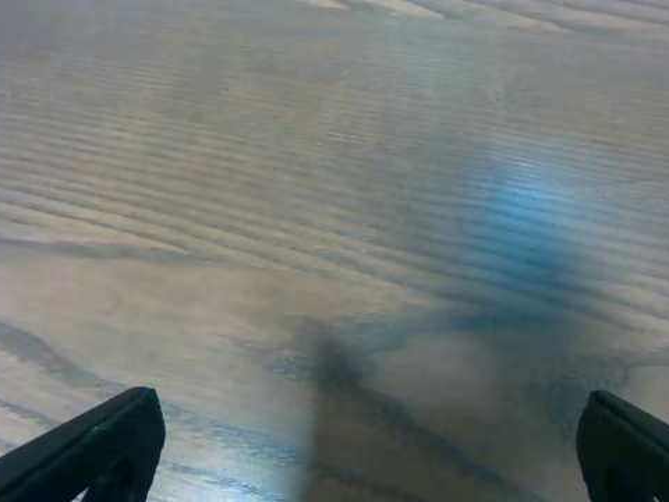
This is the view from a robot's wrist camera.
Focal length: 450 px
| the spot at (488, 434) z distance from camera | 17 centimeters. |
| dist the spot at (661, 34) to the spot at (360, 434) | 28 centimeters. |
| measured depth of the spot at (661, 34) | 25 centimeters. |
